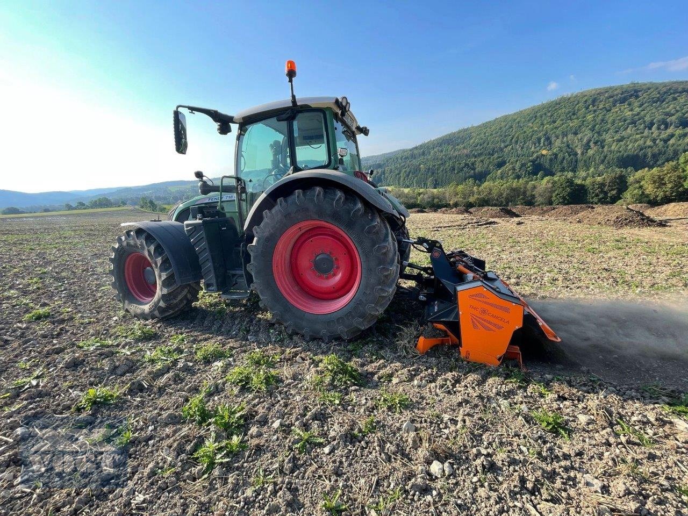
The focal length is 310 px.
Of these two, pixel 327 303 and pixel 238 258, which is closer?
pixel 327 303

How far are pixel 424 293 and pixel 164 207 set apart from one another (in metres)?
76.0

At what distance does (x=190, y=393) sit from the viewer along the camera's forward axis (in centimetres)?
255

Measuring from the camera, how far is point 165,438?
6.81ft

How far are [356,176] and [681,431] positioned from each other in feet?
10.8

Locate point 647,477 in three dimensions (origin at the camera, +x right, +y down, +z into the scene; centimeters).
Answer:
(164, 118, 166)

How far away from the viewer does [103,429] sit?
216 centimetres

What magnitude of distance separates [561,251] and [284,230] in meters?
7.40

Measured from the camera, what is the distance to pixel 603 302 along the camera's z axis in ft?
13.7

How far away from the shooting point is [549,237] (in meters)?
9.77

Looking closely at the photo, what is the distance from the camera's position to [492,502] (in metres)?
1.57

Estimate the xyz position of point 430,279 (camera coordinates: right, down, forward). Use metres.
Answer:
(1.00, 0.24, 3.54)

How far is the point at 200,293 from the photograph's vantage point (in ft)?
16.3

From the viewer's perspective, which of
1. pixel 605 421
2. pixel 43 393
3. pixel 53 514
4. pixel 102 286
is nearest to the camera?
pixel 53 514

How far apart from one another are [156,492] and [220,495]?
38cm

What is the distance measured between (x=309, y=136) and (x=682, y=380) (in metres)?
4.15

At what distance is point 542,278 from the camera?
5.43 metres

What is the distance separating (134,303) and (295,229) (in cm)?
267

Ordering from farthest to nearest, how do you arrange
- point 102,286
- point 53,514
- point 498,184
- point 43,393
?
point 498,184 → point 102,286 → point 43,393 → point 53,514

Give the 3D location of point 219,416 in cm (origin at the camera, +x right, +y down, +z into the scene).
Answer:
(-89, 113, 220)

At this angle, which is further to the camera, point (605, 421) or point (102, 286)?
point (102, 286)

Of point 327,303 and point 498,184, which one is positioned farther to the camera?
point 498,184

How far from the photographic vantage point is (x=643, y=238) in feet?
29.3
